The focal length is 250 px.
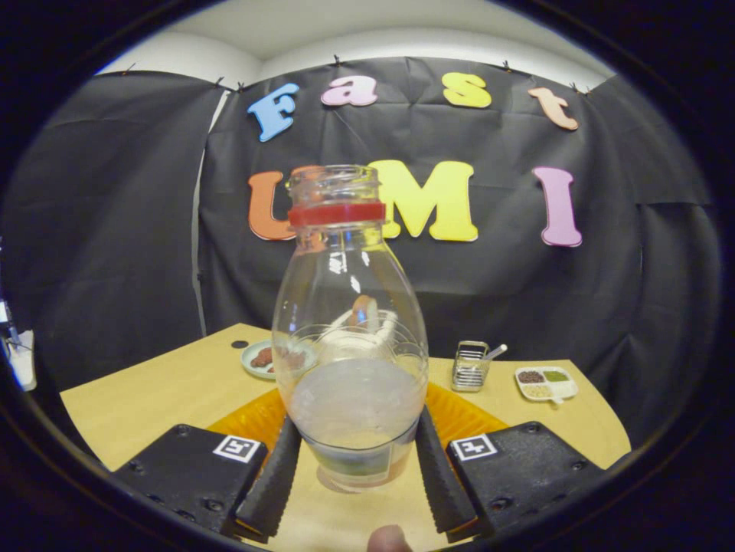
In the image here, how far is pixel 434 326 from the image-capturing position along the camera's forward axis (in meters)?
0.70

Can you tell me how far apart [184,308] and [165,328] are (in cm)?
13.9

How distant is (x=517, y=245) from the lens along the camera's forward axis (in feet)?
2.04

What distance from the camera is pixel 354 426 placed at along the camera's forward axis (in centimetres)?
8.2

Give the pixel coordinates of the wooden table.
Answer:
[158, 399]

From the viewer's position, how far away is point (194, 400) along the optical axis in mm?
368

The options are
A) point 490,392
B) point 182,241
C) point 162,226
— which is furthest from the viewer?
point 182,241

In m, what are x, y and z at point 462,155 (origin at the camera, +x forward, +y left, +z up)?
(0.670, -0.302, 0.439)

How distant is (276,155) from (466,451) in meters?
1.10

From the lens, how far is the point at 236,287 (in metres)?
0.91

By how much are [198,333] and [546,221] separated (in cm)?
143.6

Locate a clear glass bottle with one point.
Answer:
(349,360)

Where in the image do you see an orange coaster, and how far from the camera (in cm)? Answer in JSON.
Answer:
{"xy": [464, 418], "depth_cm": 8.9}

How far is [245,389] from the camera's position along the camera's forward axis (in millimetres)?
442

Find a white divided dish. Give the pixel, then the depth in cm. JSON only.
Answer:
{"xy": [546, 382], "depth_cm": 41.7}

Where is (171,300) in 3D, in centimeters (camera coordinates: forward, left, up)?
(81.7, 82.4, -10.7)

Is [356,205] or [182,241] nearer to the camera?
[356,205]

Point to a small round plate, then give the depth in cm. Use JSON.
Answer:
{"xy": [257, 359], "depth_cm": 56.7}

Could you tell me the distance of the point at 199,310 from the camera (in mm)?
961

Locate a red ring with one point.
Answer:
(335,213)

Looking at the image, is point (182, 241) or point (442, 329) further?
point (182, 241)

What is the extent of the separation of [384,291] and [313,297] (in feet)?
0.08

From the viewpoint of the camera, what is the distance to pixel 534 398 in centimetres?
37.2
